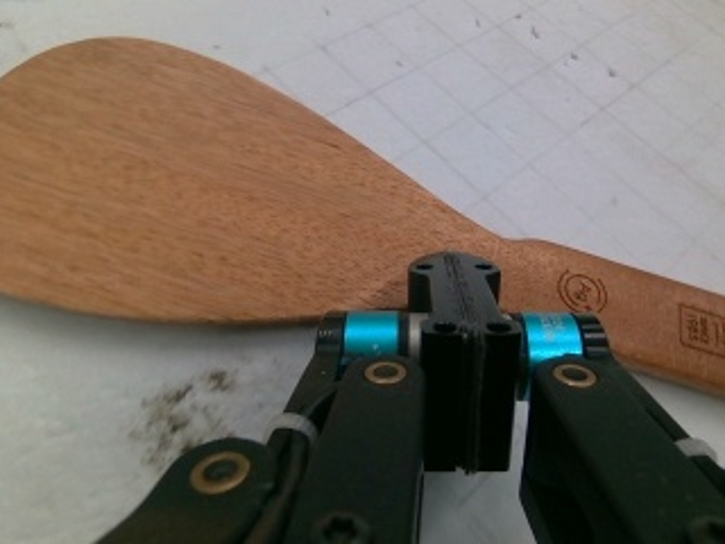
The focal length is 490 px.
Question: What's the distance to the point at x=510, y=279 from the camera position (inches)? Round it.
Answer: About 4 in

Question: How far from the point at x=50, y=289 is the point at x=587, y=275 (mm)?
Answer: About 106 mm

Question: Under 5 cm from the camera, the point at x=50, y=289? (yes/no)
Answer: No

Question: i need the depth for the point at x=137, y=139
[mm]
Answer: About 109 mm

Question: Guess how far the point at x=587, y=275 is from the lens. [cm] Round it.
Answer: About 10 cm

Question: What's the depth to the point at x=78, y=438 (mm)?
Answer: About 97 mm

